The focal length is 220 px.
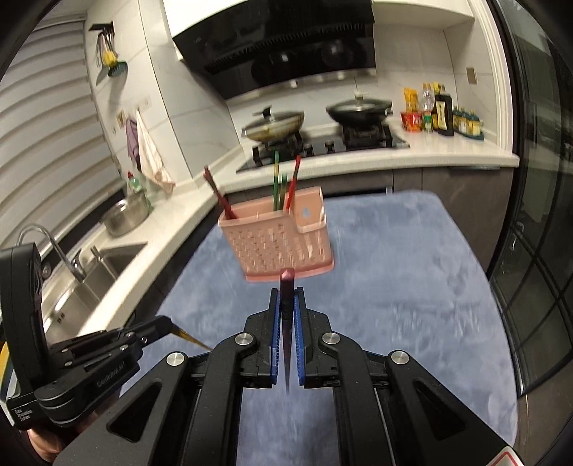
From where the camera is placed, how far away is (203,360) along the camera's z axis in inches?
2.79

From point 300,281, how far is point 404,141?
767 millimetres

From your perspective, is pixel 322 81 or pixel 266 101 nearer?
pixel 322 81

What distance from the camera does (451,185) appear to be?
0.690 meters

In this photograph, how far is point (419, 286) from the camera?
33.3cm

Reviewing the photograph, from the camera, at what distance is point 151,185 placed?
0.955 m

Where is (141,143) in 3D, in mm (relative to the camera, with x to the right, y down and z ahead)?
(-663, -439, 772)

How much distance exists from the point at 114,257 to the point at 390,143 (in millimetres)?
1212

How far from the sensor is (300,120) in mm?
941

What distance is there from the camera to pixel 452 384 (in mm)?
187

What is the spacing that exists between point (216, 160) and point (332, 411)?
3.813 ft

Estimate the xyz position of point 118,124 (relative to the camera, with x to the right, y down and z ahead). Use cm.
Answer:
(-85.7, -58.9, 75.8)

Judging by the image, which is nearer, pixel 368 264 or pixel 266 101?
pixel 368 264

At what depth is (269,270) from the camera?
43.6 centimetres

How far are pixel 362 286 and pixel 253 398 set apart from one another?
0.261 metres

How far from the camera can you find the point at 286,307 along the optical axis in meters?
0.115

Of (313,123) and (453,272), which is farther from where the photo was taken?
(313,123)

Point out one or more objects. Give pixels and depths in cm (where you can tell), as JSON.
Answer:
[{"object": "gold utensil", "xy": [186, 335]}, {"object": "red chopstick", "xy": [288, 286], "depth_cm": 11.2}]
